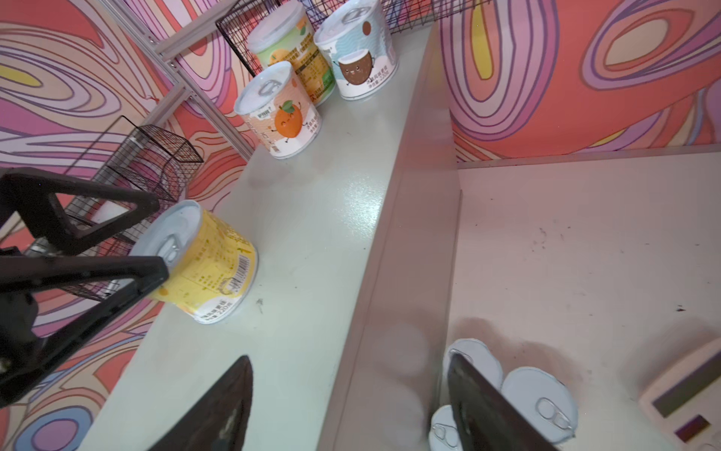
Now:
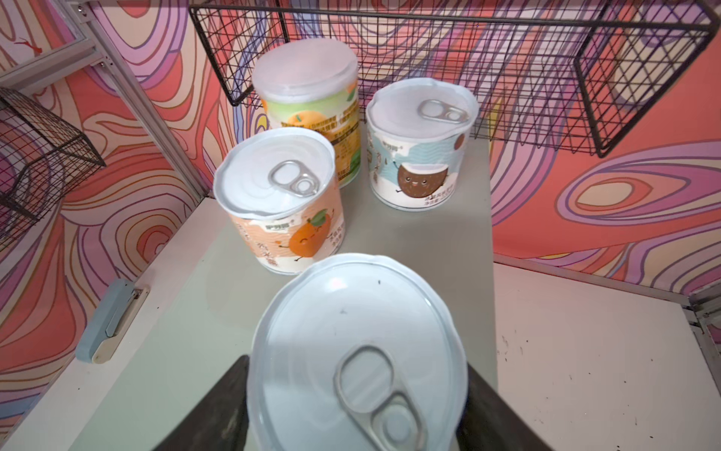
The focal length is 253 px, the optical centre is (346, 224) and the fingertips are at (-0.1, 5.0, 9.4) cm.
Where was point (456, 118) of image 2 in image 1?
[364, 13]
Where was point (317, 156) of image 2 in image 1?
[282, 72]
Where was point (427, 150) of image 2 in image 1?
[345, 42]
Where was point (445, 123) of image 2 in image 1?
[355, 20]
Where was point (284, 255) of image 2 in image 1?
[277, 139]
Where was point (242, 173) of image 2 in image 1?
[248, 97]
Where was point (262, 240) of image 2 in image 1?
[262, 129]
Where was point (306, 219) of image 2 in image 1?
[278, 106]
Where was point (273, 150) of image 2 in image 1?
[261, 80]
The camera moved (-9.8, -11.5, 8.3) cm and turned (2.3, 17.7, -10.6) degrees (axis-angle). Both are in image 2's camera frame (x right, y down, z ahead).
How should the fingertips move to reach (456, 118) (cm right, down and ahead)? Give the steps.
In image 1: (364, 13)
Lens distortion: small
Corrected for the turn = (364, 13) rotated by (-2.3, -17.7, 10.6) degrees = (323, 29)
Parallax in x = 323 - 456 = -133 px
Pixels from centre = 323 - 346 = -23 px
Depth = (focal length * move right - pixels from centre * move ahead) / parallax = (253 * (-9.8) - (-23) * 8.3) / (-133) = (-2479.4 - (-190.9)) / (-133) = -2288.5 / (-133) = 17.2 cm
Right of the camera ≈ 7.5 cm
Down from the camera ≈ -6.8 cm
From the fingertips = (right, down, depth) - fingertips = (7.5, -6.8, 17.2) - (-0.1, 5.0, 9.4) = (7.6, -11.8, 7.8) cm
Would the fingertips close on that exact spot? no
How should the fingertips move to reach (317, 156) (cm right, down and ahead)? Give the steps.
In image 1: (282, 72)
Lens distortion: small, but non-square pixels can throw off triangulation
Depth ≈ 16.0 cm
Right of the camera ≈ -1.8 cm
Down from the camera ≈ -4.1 cm
From the fingertips = (right, down, depth) - fingertips = (-1.8, -4.1, 16.0) - (-0.1, 5.0, 9.4) = (-1.7, -9.1, 6.6) cm
Would the fingertips close on that exact spot? no
